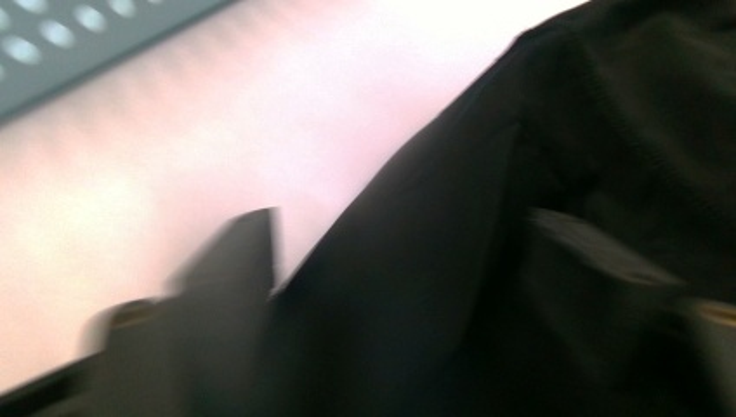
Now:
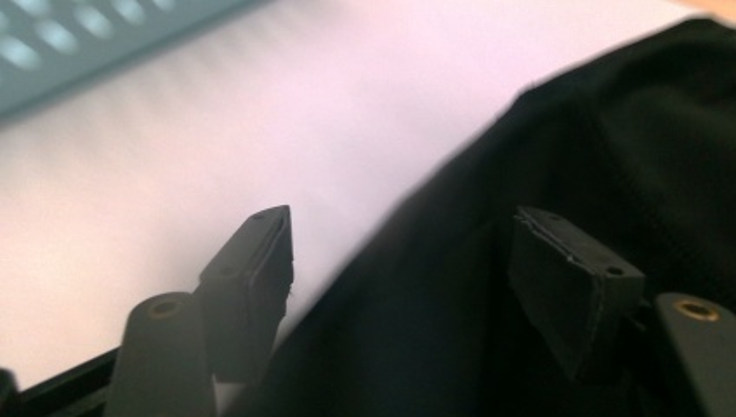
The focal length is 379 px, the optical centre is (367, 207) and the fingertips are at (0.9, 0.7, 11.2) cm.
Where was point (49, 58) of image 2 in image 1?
[49, 52]
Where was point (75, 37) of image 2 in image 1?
[72, 33]
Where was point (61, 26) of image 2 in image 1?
[59, 24]
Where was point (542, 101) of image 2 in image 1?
[537, 41]
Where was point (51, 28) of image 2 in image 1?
[50, 26]
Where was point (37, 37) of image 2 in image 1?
[37, 34]
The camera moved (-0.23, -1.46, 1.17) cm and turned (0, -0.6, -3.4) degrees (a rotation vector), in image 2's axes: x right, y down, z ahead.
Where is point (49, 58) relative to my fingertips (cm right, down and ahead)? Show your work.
In image 1: (49, 52)
Lens distortion: small
With the camera's turn undone = (49, 52) rotated by (0, 0.6, 3.4) degrees = (65, 35)
Shift in y = 35 - 58 = -23 px
Pixels from centre = 35 - 207 = -172 px
Depth = (focal length · move down - pixels from centre · move ahead) / shift = (379 · (-1.46) - (-172) · 1.17) / (-23) = (-553.34 - (-201.24)) / (-23) = -352.1 / (-23) = 15.3 cm
Right of the camera ≈ -13.0 cm
Down from the camera ≈ -6.1 cm
Offset = (right, down, depth) - fingertips = (-13.0, -6.1, 15.3) - (0.9, 0.7, 11.2) = (-13.9, -6.8, 4.1) cm
Between the fingers? no
